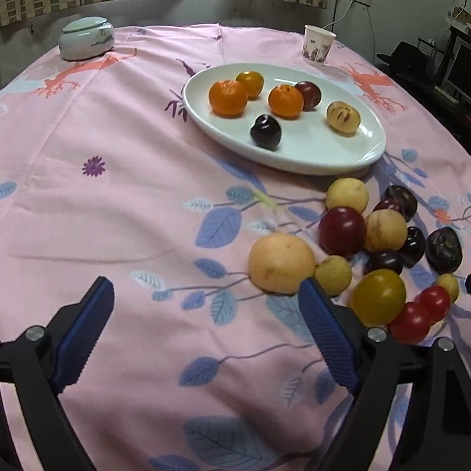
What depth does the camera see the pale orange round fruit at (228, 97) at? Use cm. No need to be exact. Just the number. 29
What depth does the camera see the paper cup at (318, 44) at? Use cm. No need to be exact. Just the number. 46
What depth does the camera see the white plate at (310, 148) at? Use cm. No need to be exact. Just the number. 28
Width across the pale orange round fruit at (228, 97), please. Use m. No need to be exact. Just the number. 0.05
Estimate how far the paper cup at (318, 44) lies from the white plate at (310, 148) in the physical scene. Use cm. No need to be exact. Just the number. 36
